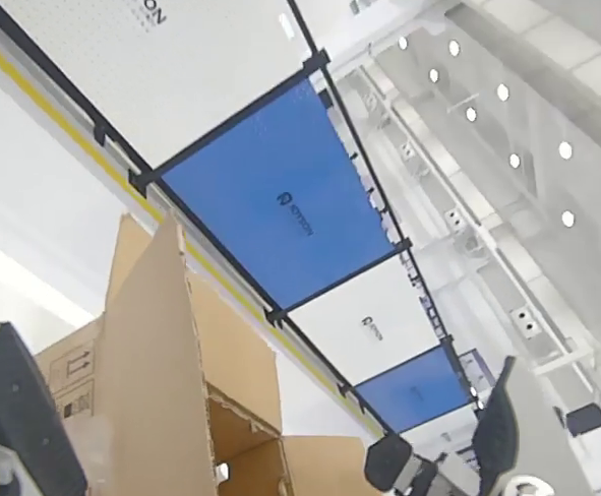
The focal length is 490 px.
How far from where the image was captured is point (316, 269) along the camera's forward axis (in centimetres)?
352.2

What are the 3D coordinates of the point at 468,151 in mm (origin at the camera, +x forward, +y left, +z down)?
(7631, -2436, -1367)

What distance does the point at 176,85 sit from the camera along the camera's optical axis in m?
2.475

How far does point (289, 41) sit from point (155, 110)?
2.377 ft

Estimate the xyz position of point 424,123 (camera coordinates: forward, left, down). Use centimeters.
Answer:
(777.4, -182.2, -180.7)

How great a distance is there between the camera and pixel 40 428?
9.1cm

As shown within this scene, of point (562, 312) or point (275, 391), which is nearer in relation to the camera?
point (275, 391)

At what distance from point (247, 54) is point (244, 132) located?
392 mm

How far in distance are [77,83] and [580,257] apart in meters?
6.427

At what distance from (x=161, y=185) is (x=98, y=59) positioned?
716 mm

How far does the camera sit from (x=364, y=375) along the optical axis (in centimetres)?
455.1

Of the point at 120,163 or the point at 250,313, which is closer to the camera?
the point at 120,163

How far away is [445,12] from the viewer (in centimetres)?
732.1

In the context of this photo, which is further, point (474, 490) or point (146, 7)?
point (146, 7)

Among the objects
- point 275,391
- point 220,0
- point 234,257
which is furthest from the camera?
point 234,257

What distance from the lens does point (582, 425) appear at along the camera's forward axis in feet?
19.023

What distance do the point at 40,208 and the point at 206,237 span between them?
1355mm

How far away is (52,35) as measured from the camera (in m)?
2.193

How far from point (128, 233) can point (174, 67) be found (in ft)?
7.160

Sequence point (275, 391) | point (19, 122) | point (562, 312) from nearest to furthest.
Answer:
point (275, 391), point (19, 122), point (562, 312)

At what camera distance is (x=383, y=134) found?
24.256 ft

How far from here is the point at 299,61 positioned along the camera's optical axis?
2553 millimetres

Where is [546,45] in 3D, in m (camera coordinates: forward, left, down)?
(6.178, -2.816, -2.309)
